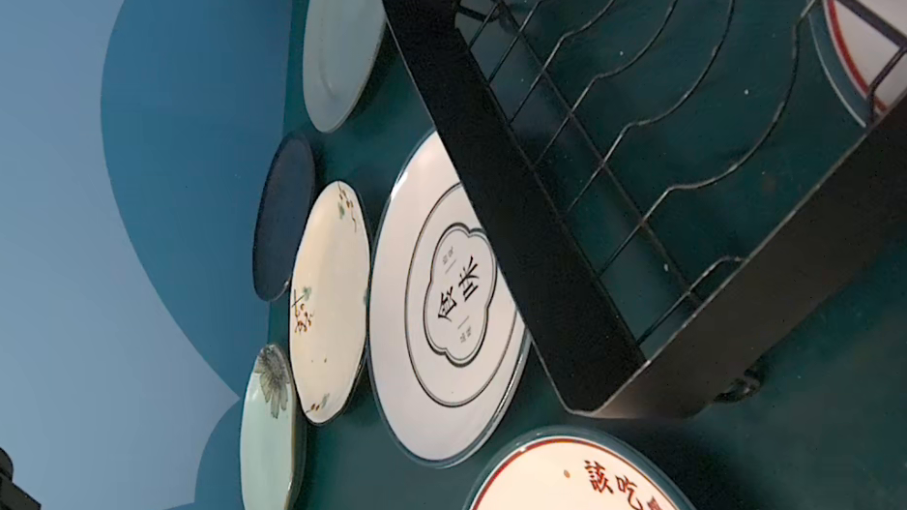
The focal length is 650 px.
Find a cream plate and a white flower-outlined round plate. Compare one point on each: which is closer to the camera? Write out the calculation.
Cream plate: at (331, 257), depth ~ 60.4 cm
White flower-outlined round plate: at (447, 334), depth ~ 41.6 cm
Comparison: 41.6 < 60.4
Closer: white flower-outlined round plate
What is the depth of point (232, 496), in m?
0.828
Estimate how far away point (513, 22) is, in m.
0.362
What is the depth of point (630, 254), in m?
0.291
